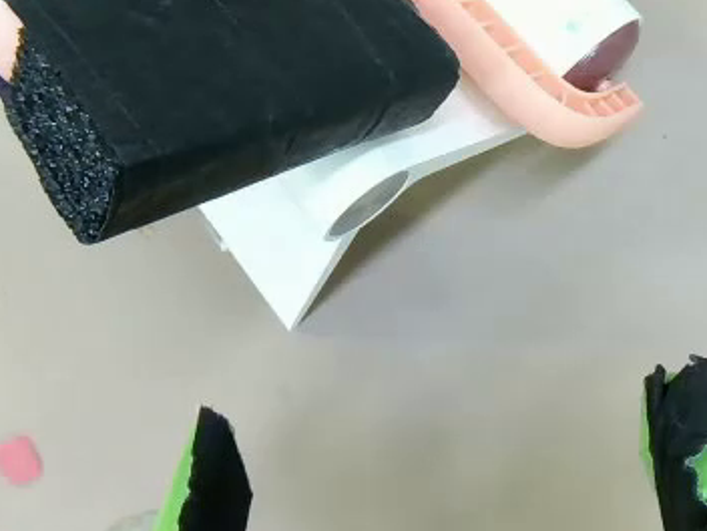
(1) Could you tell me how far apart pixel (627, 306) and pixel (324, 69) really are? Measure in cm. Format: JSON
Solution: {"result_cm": 14.5}
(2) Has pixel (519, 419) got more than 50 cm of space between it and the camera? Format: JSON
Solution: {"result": false}
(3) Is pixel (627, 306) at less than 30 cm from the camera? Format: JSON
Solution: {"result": true}
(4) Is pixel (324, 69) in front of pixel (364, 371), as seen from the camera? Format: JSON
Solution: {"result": true}
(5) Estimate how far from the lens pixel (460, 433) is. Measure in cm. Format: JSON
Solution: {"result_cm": 23.5}
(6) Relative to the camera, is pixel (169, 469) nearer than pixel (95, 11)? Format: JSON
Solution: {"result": false}
